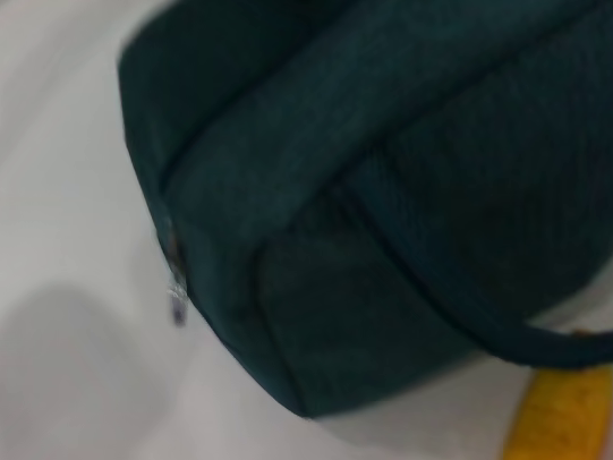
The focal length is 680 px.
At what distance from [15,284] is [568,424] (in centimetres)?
38.5

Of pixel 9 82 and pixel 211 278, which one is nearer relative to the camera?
pixel 211 278

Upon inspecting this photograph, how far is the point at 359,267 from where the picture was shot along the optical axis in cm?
24.2

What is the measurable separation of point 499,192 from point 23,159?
459 millimetres

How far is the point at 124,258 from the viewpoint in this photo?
48.1 cm

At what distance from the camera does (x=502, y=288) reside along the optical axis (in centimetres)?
26.9

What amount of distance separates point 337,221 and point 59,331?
1.006ft

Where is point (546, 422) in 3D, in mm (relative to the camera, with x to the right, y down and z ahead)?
(96, 77, 278)

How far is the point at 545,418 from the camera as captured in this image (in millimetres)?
279

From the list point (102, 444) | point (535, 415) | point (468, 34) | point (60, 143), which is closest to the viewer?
point (468, 34)

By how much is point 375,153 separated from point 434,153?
19mm

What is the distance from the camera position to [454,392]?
13.70 inches

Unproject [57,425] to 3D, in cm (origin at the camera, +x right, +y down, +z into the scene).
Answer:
(-15.5, 12.1, 42.4)

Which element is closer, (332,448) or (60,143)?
(332,448)

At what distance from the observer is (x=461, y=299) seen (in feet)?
0.740

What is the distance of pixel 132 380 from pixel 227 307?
0.181 m

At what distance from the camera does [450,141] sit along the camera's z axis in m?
0.214

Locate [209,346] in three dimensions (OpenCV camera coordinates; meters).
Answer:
(-0.060, 0.072, 0.422)

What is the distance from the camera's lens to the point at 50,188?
0.541 meters

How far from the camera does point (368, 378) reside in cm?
32.3

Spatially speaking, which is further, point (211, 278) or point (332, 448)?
point (332, 448)

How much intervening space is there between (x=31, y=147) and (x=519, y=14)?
0.474 meters

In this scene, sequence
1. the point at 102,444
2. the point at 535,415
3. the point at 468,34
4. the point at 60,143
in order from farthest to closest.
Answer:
the point at 60,143 > the point at 102,444 > the point at 535,415 > the point at 468,34
